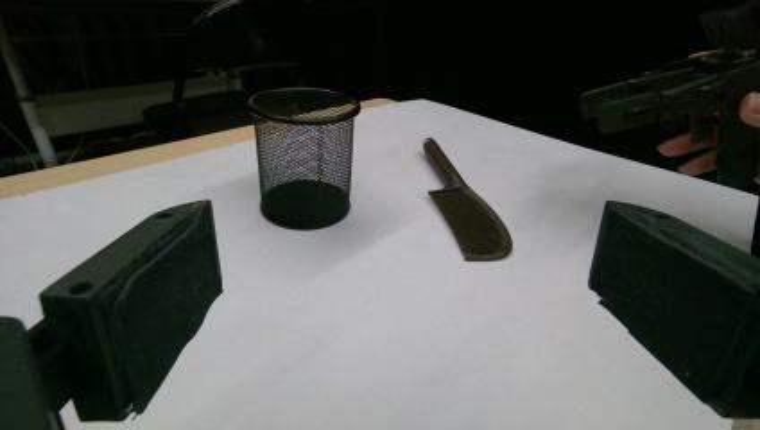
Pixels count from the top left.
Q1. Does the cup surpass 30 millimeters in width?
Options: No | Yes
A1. Yes

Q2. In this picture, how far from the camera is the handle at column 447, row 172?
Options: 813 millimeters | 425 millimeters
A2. 425 millimeters

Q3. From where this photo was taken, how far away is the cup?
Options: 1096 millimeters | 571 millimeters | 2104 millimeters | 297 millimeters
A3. 297 millimeters

